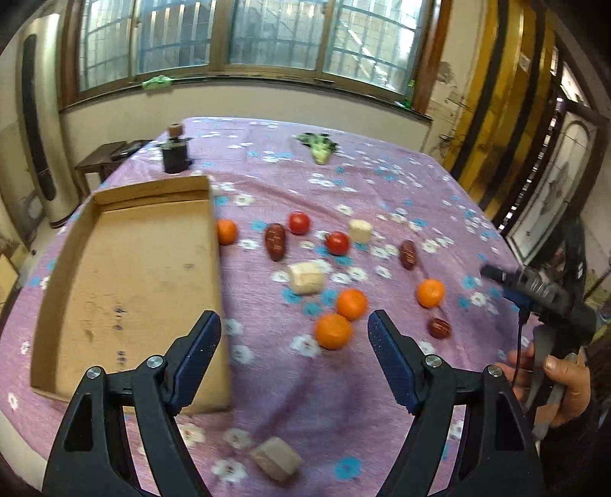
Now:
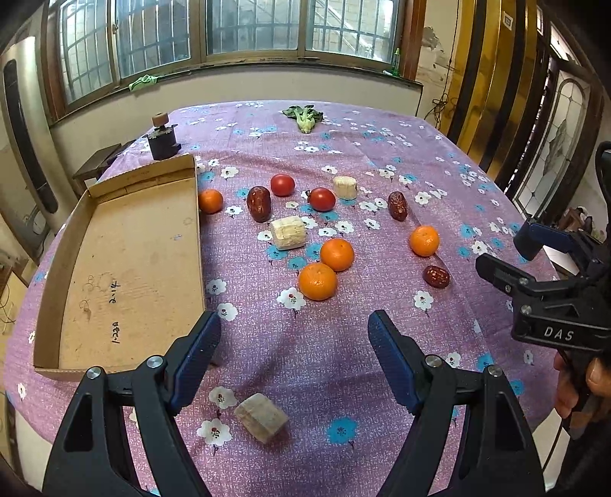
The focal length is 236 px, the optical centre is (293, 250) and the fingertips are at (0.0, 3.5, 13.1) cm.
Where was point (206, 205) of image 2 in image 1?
[221, 235]
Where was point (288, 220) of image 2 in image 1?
[308, 266]
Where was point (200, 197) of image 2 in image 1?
[216, 226]
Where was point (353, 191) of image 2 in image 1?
[367, 236]
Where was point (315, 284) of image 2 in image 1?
[330, 333]
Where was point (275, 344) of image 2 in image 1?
[289, 389]
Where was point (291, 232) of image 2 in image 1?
[311, 280]
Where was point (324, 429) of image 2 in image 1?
[332, 467]
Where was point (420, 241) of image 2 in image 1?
[427, 294]
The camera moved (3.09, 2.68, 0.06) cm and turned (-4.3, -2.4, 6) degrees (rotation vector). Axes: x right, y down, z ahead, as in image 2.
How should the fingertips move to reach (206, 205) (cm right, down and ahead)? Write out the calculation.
In image 1: (221, 235)
Lens distortion: too large to triangulate
Depth ≈ 27.2 cm
Right of the camera ≈ -10.7 cm
Down from the camera ≈ -5.6 cm
Offset = (right, down, depth) − fingertips = (-10.7, -5.6, 27.2) − (0.0, 3.5, 13.1) = (-10.7, -9.1, 14.1) cm
Between the fingers? no
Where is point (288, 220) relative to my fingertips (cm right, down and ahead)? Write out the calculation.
In image 1: (308, 266)
Lens distortion: small
Corrected for the turn = (308, 266) rotated by (4.3, 2.4, -6) degrees = (319, 246)
Parallax in x = 319 − 288 = 31 px
Pixels from centre = 319 − 293 = 26 px
Depth = (focal length × move right − pixels from centre × move ahead) ÷ parallax = (236 × 3.09 − 26 × 0.06) ÷ 31 = (729.24 − 1.56) ÷ 31 = 727.68 ÷ 31 = 23.5 cm
Right of the camera = (x − centre x) × depth ÷ focal length = (288 − 293) × 23.5 ÷ 236 = -0.5 cm
Down from the camera = (y − centre y) × depth ÷ focal length = (220 − 250) × 23.5 ÷ 236 = -3.0 cm
Offset = (right, down, depth) − fingertips = (-0.5, -3.0, 23.5) − (0.0, 3.5, 13.1) = (-0.5, -6.5, 10.4) cm
Between the fingers? no
